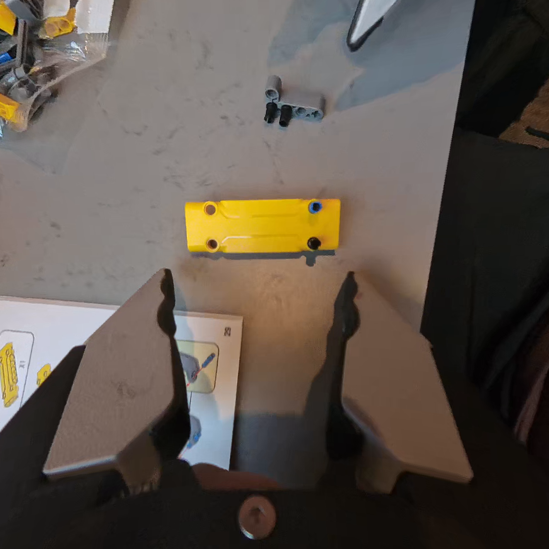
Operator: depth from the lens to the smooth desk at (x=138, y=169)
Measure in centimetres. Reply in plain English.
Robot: The camera is separated from the smooth desk at (x=138, y=169) by 17.1 cm.
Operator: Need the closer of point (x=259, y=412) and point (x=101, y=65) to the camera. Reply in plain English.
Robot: Of point (x=259, y=412) and point (x=101, y=65), the one in front from the camera's view is point (x=259, y=412).
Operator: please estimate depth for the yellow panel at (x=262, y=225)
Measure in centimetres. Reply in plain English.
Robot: The yellow panel at (x=262, y=225) appears at a camera distance of 14.9 cm.
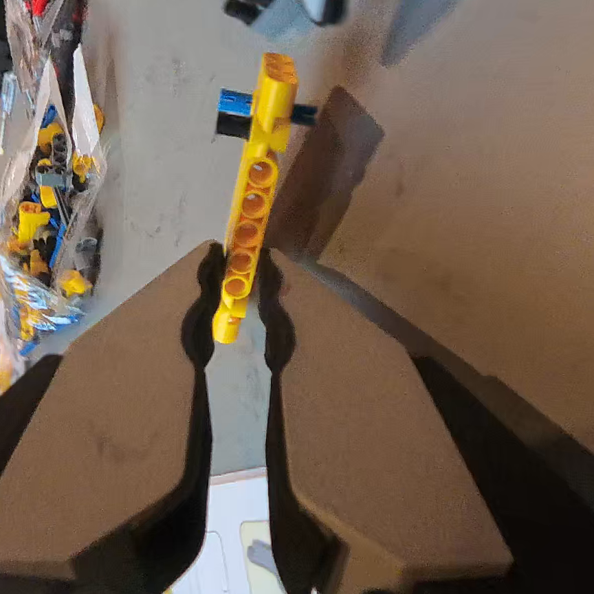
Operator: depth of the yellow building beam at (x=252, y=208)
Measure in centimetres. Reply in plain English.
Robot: The camera is separated from the yellow building beam at (x=252, y=208) by 13.2 cm.
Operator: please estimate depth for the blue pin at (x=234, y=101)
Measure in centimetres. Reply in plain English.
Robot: The blue pin at (x=234, y=101) appears at a camera distance of 12.7 cm.
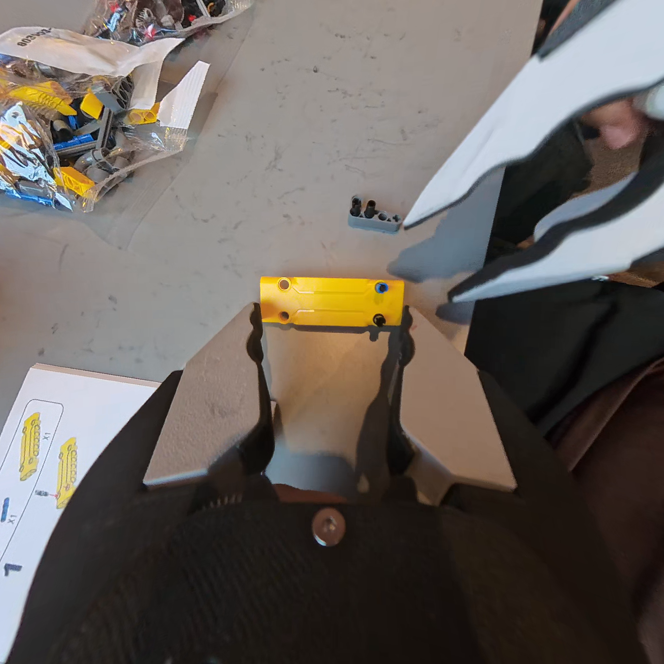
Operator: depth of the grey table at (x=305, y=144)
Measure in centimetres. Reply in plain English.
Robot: The camera is separated from the grey table at (x=305, y=144) by 18.0 cm.
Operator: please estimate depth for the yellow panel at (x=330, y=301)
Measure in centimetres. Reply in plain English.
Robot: The yellow panel at (x=330, y=301) appears at a camera distance of 14.1 cm.
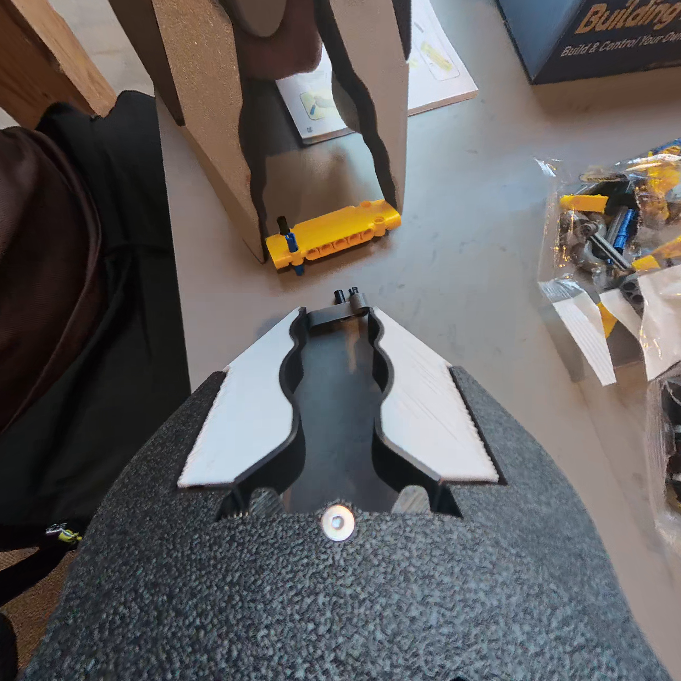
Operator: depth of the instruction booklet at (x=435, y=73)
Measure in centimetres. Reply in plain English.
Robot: The camera is separated from the instruction booklet at (x=435, y=73) by 19.5 cm.
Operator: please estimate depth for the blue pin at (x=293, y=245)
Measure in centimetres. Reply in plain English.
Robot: The blue pin at (x=293, y=245) appears at a camera distance of 14.2 cm.
